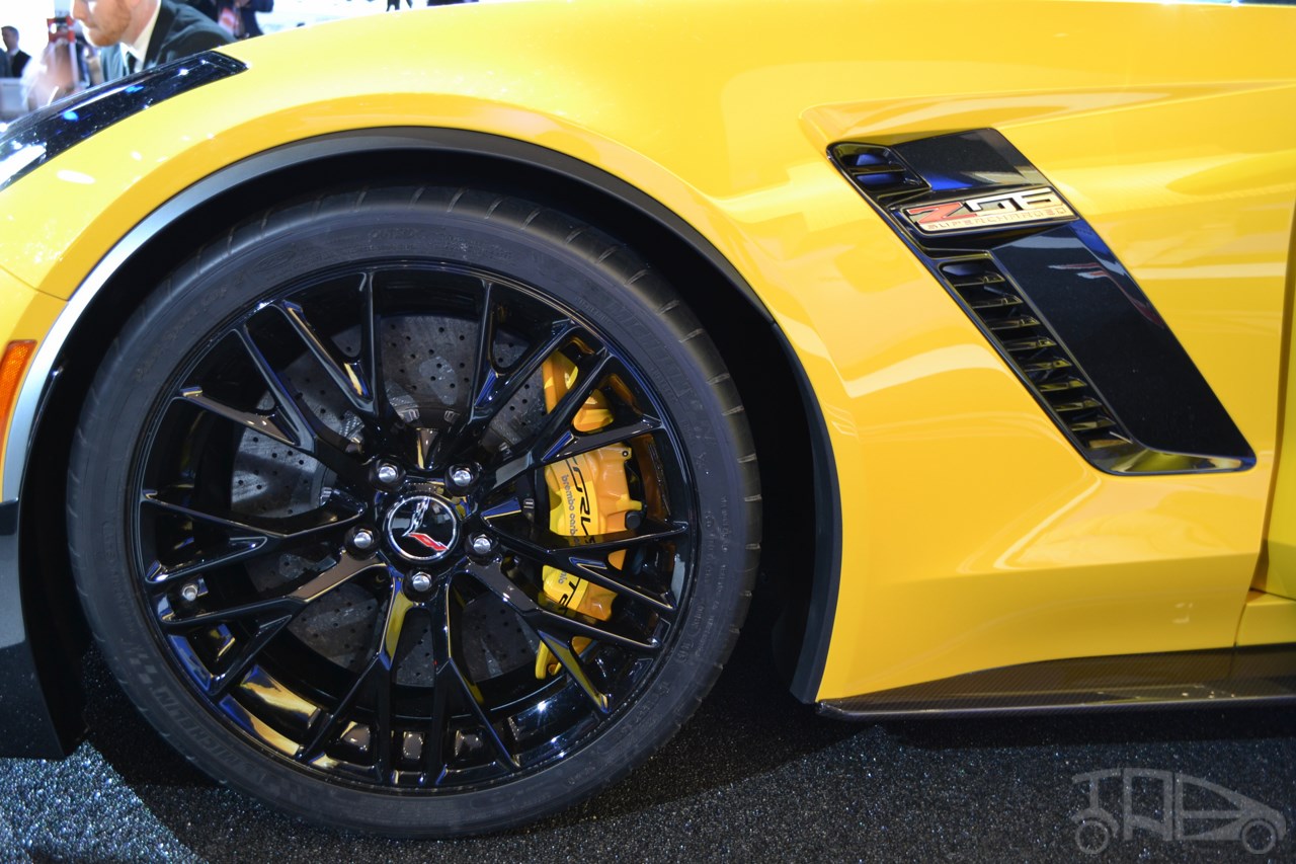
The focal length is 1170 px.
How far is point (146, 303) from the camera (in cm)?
108.8
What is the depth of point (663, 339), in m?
1.11
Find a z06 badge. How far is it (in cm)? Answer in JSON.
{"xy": [989, 212], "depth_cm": 108.3}
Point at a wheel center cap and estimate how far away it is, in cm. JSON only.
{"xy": [421, 528], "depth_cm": 115.4}
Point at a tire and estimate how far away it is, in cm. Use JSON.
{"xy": [416, 509], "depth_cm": 115.1}
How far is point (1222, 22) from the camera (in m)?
1.10
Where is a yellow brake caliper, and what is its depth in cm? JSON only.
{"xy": [582, 504], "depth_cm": 120.8}
